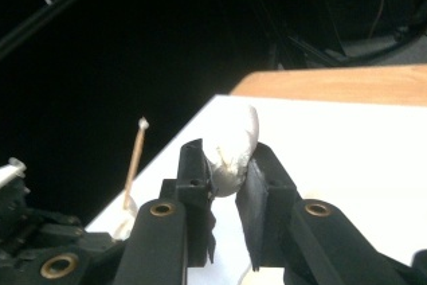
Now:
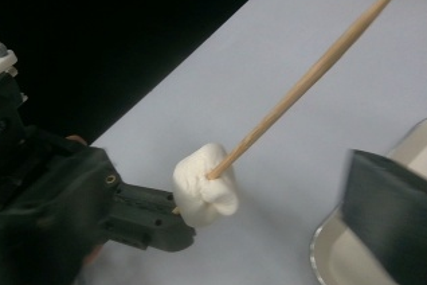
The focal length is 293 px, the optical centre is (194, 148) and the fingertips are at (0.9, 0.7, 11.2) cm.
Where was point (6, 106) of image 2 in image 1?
[17, 195]
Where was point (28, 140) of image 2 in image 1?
[27, 215]
